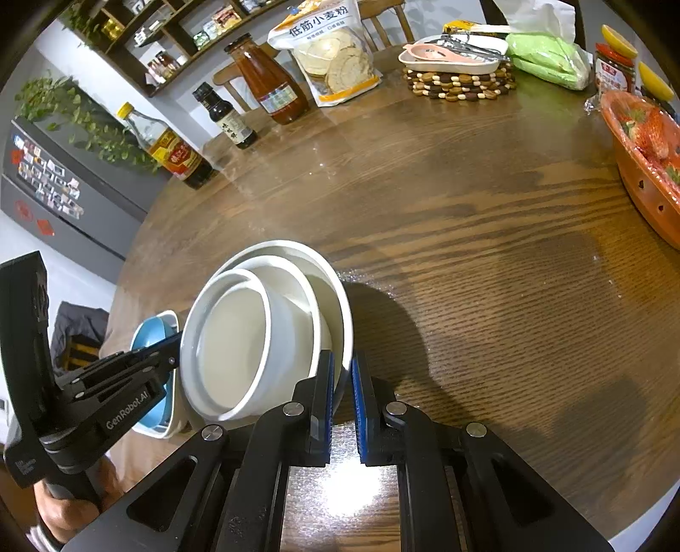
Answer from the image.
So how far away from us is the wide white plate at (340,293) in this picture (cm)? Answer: 13.0 cm
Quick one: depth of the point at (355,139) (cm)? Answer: 27.5 cm
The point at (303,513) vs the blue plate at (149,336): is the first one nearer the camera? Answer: yes
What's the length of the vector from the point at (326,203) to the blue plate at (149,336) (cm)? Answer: 27.8 cm
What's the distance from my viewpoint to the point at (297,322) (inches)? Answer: 5.0 in
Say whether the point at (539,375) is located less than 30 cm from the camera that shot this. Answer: yes
